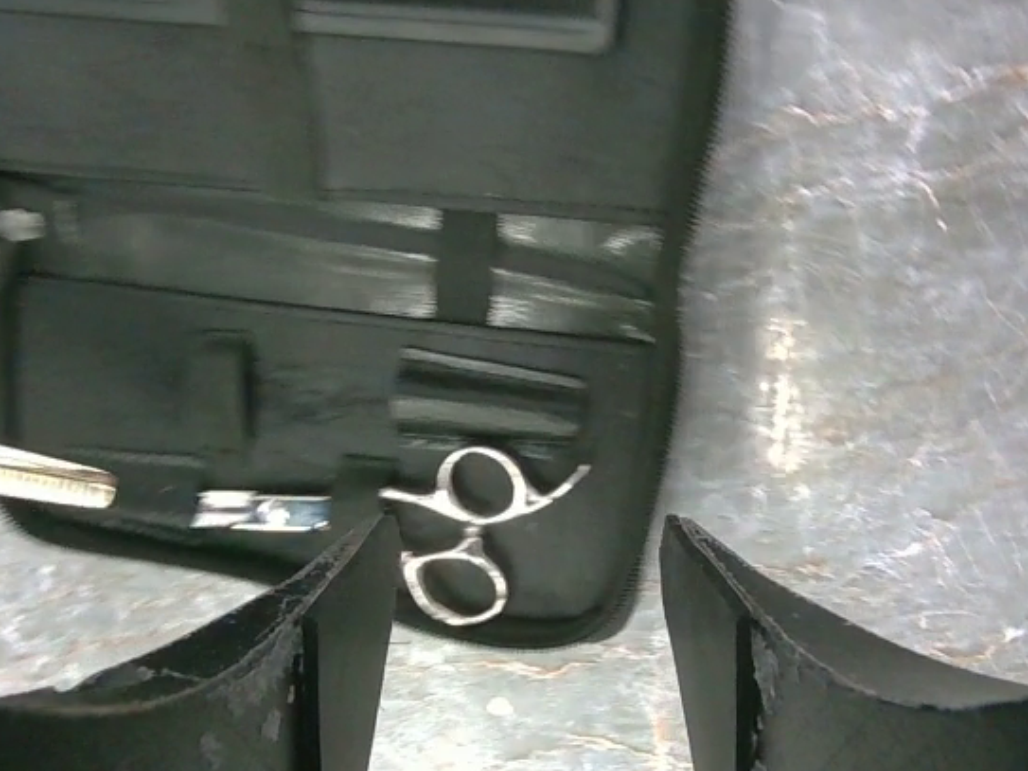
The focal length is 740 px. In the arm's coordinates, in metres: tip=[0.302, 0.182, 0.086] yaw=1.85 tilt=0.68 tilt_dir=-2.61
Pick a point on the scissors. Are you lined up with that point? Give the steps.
Scissors: pixel (529, 499)
Spot straight below the gripper: (580, 451)
Offset right in the picture ≈ -0.014 m
Offset up in the picture ≈ -0.014 m
Picture right, in the arm's axes = (cos(yaw), sin(yaw)) = (cos(1.85), sin(1.85)) = (-0.276, 0.961)
Picture up, in the arm's axes = (-sin(yaw), cos(yaw)) = (-0.961, -0.276)
Move = offset right * picture right + offset up * picture up = -0.014 * (-0.276, 0.961) + (-0.014) * (-0.961, -0.276) = (0.017, -0.010) m
New position = tip + move = (0.302, 0.182) + (0.017, -0.010) = (0.319, 0.172) m
Length of the move = sqrt(0.017^2 + (-0.010)^2) = 0.01972 m
Lined up (within 0.02 m)? 0.01972 < 0.02, so yes
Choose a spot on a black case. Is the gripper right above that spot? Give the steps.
Black case: pixel (339, 230)
Spot straight below the gripper: (580, 451)
Offset right in the picture ≈ -0.068 m
Offset up in the picture ≈ 0.063 m
Picture right, in the arm's axes = (cos(yaw), sin(yaw)) = (cos(1.85), sin(1.85)) = (-0.276, 0.961)
Picture up, in the arm's axes = (-sin(yaw), cos(yaw)) = (-0.961, -0.276)
Move = offset right * picture right + offset up * picture up = -0.068 * (-0.276, 0.961) + 0.063 * (-0.961, -0.276) = (-0.042, -0.083) m
New position = tip + move = (0.302, 0.182) + (-0.042, -0.083) = (0.260, 0.099) m
Length of the move = sqrt((-0.042)^2 + (-0.083)^2) = 0.093 m
Lined up (within 0.02 m)? 0.093 >= 0.02, so no
